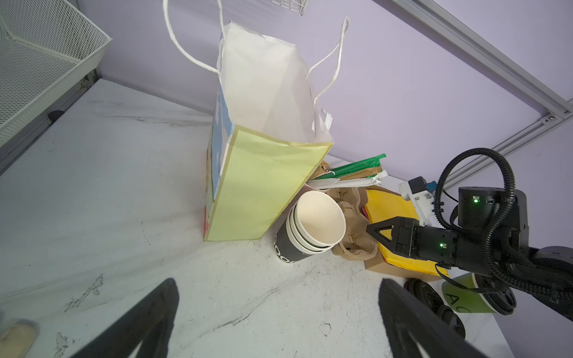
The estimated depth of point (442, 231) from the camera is 34.0 centimeters.
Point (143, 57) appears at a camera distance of 47.6 centimeters.
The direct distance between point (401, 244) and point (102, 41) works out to 56.7 centimeters.
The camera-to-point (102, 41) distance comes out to 28.7 centimeters.
